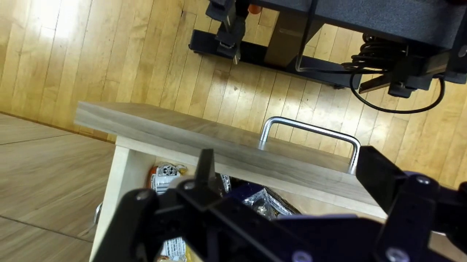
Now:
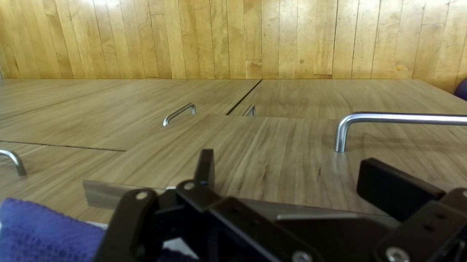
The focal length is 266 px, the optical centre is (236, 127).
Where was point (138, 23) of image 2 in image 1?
[91, 81]
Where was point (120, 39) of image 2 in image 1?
[66, 89]
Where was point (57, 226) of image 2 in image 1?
out of view
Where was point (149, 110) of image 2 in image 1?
[81, 182]
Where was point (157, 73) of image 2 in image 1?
[93, 130]
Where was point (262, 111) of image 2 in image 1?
hidden
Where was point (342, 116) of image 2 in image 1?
hidden
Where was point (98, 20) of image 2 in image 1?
[50, 65]
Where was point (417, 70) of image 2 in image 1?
hidden
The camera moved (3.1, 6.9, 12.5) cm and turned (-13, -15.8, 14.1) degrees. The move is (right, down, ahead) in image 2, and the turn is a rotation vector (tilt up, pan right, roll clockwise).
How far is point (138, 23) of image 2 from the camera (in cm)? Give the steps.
In image 1: (91, 81)
Lens distortion: small
Corrected for the turn = (91, 81) rotated by (13, 15.8, -14.1) degrees = (157, 51)
Parallax in y = 51 − 23 = 28 px
Pixels from centre = 51 − 127 = -76 px
Depth = (focal length × move down − pixels from centre × move ahead) / parallax = (266 × 6.9 − (-76) × 12.5) / 28 = (1835.4 − (-950)) / 28 = 2785.4 / 28 = 99.5 cm
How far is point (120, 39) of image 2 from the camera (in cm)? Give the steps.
In image 1: (66, 89)
Lens distortion: small
Corrected for the turn = (66, 89) rotated by (13, 15.8, -14.1) degrees = (140, 65)
Parallax in y = 65 − 39 = 26 px
Pixels from centre = 65 − 127 = -62 px
Depth = (focal length × move down − pixels from centre × move ahead) / parallax = (266 × 6.9 − (-62) × 12.5) / 26 = (1835.4 − (-775)) / 26 = 2610.4 / 26 = 100.4 cm
